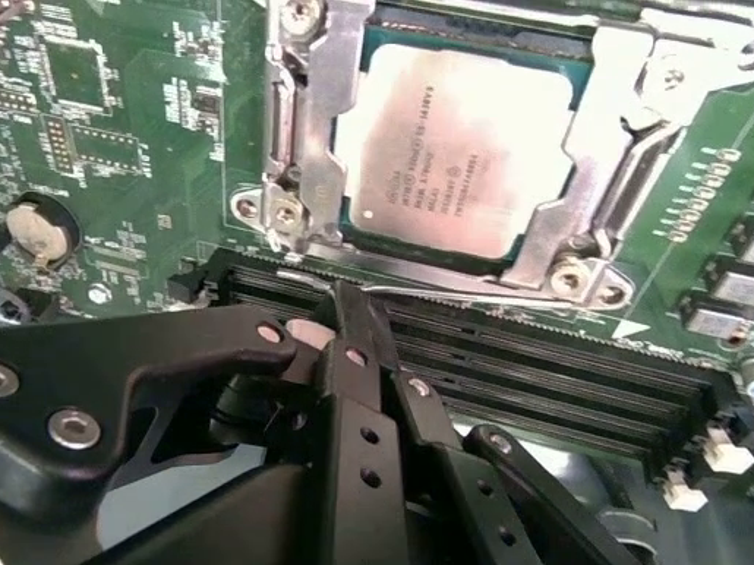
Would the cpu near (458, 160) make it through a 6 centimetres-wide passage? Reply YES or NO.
YES
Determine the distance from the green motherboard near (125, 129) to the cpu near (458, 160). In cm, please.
approx 8.7 centimetres
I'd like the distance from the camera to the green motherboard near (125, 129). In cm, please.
15.1 centimetres from the camera.
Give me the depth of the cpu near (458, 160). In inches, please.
4.8 inches, roughly.
